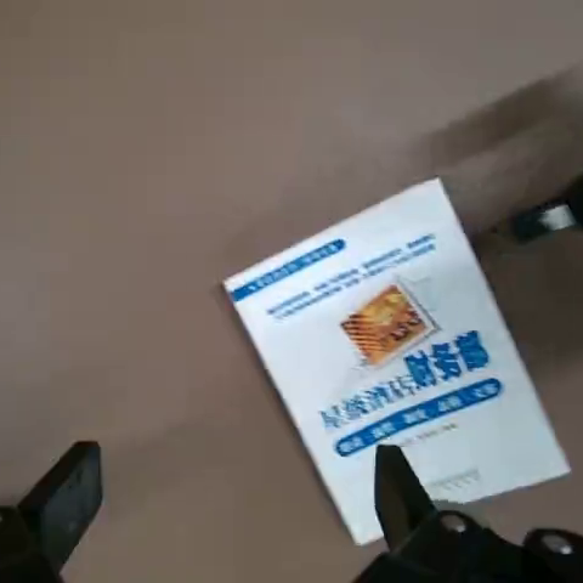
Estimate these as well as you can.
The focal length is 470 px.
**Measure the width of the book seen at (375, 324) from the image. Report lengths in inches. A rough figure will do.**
About 7 inches

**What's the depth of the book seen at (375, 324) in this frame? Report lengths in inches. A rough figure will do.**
About 13 inches

